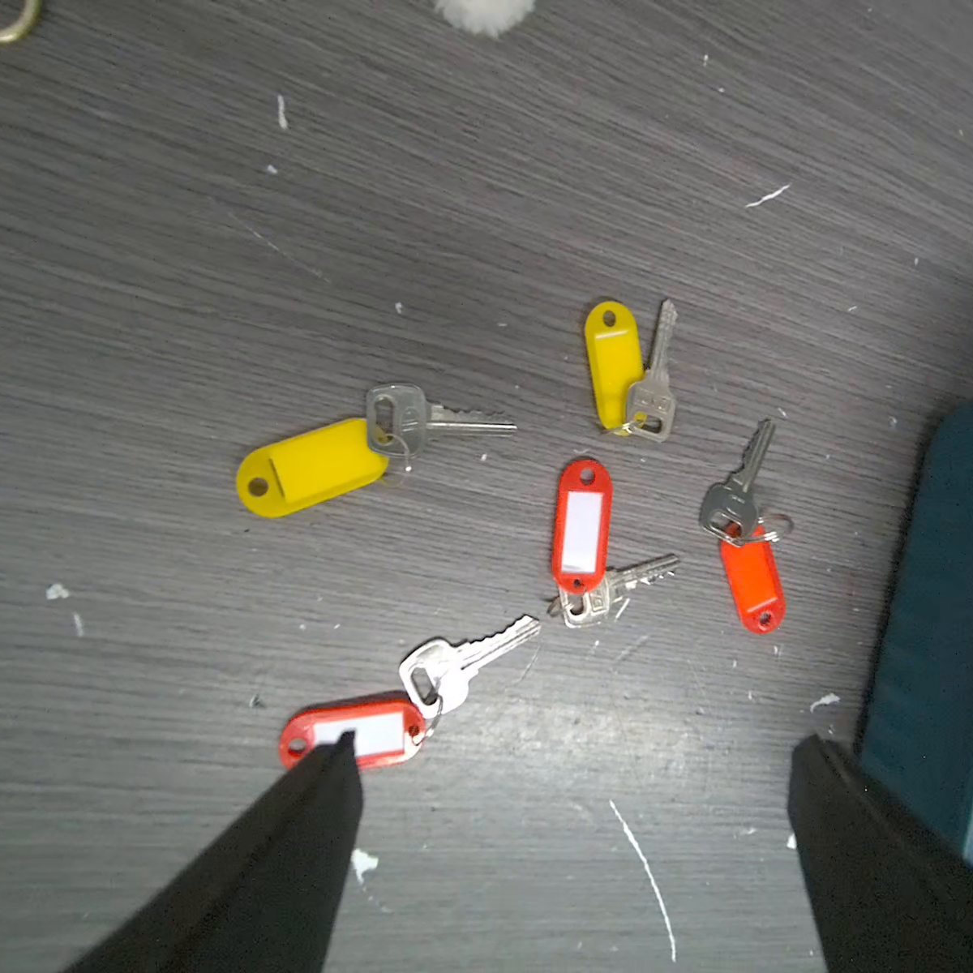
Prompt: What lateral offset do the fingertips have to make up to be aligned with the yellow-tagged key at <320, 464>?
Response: left: 82 mm

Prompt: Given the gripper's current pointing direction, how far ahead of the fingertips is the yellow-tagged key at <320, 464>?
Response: 103 mm

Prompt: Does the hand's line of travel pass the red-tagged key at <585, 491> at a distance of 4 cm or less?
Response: yes

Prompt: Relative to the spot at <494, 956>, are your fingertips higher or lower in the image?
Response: higher

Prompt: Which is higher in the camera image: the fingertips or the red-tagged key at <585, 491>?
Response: the red-tagged key at <585, 491>

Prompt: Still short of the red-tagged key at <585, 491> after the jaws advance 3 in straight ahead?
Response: yes

